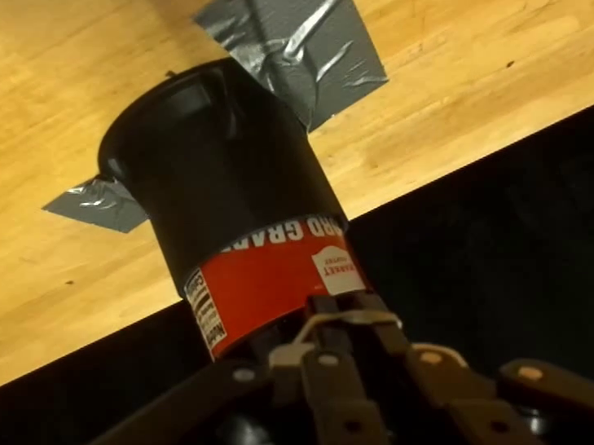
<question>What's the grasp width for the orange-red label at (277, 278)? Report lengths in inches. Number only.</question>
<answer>1.3</answer>
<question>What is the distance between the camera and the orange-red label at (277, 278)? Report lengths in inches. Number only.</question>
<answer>8.9</answer>
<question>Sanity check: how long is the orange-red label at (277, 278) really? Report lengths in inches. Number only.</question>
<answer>2.7</answer>
